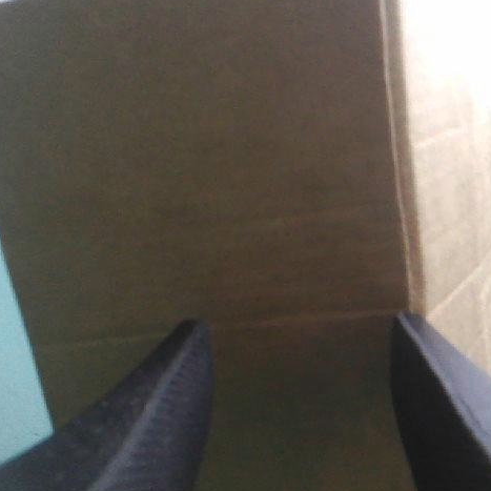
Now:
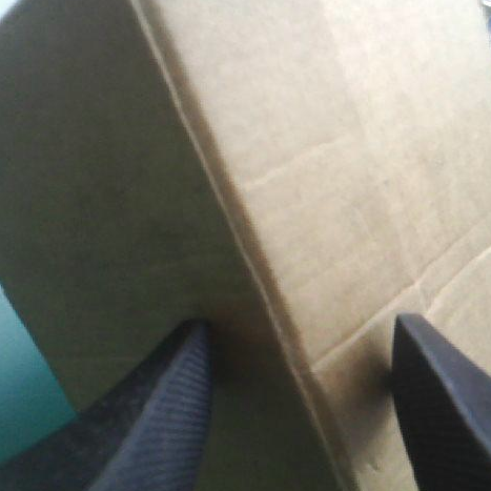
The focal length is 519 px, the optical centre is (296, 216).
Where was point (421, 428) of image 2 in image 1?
on the gripper
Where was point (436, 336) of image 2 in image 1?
on the gripper
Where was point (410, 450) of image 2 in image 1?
on the gripper
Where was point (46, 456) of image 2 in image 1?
on the gripper
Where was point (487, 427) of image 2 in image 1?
on the gripper
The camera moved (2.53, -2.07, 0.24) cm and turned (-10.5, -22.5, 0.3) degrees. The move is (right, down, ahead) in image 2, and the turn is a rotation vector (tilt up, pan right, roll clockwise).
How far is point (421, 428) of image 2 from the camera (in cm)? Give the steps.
Same point in image 1: it moves with the camera, so can't triangulate
Depth ≈ 9.8 cm
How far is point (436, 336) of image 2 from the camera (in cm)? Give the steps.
Same point in image 1: it moves with the camera, so can't triangulate
Depth ≈ 10.2 cm
